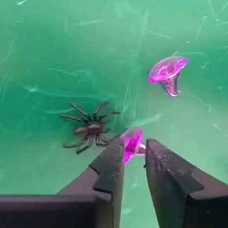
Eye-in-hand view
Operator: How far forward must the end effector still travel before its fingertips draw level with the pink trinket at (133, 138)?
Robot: approximately 2.0 centimetres
